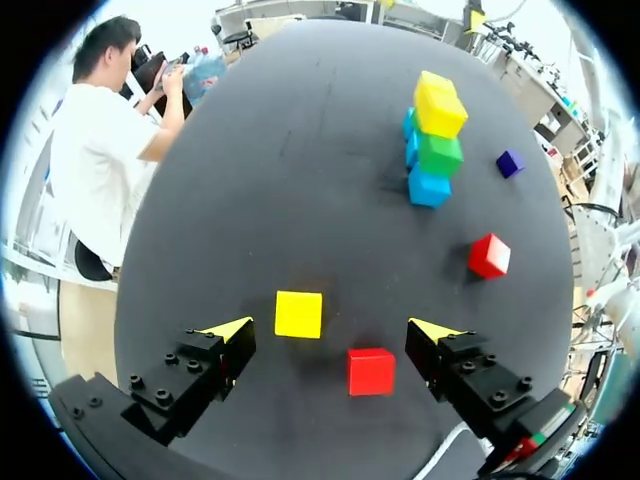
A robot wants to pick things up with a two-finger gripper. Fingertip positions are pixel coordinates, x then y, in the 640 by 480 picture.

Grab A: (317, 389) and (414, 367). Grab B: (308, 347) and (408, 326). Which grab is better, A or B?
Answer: A

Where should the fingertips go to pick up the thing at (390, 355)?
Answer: [[332, 368], [398, 365]]

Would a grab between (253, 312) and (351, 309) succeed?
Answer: Yes

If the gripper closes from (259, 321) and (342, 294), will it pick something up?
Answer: Yes

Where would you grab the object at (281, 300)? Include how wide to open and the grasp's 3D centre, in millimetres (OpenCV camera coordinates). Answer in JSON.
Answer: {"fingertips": [[268, 311], [335, 314]], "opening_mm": 52, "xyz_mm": [-22, 53, 155]}

